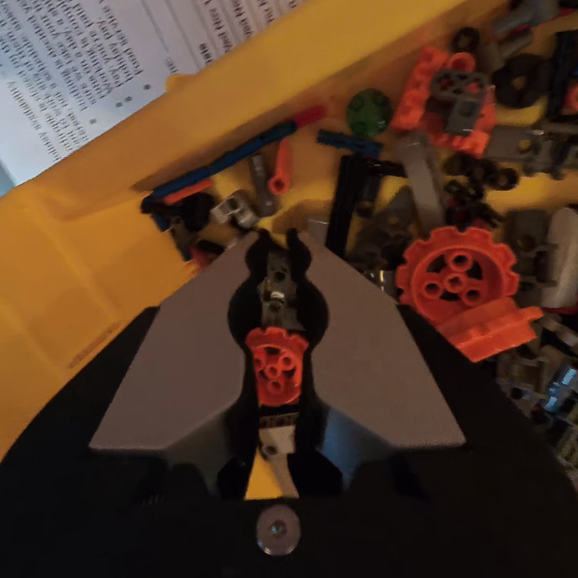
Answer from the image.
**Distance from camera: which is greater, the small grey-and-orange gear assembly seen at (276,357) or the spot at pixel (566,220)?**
The small grey-and-orange gear assembly seen at (276,357).

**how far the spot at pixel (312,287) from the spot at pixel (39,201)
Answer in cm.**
9.2 cm.

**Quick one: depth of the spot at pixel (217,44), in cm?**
13.1 cm.

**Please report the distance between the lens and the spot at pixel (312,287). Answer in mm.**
102 mm.

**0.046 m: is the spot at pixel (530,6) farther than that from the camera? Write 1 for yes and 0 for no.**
1

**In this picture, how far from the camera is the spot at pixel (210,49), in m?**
0.132 m.

